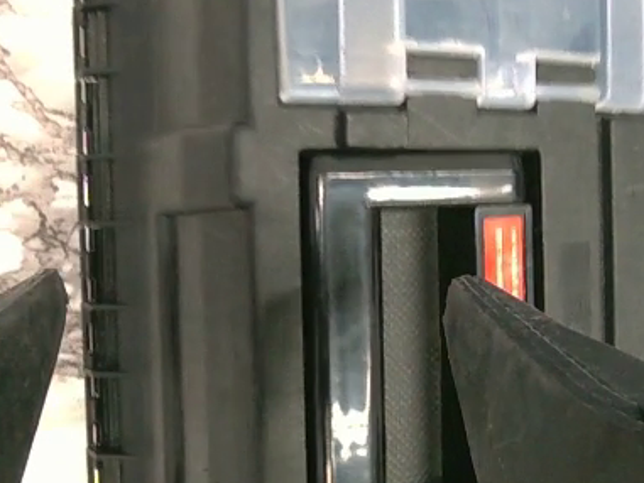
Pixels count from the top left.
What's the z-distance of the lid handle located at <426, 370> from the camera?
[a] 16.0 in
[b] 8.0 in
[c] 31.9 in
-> b
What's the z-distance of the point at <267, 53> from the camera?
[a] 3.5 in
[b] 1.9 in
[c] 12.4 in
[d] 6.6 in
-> d
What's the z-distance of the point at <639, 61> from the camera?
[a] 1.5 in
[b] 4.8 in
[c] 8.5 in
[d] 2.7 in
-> c
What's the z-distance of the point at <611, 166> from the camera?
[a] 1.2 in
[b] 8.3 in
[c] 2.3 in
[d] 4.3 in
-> b
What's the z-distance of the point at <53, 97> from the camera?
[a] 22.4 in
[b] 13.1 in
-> b
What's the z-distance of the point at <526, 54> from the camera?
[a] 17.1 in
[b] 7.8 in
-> b
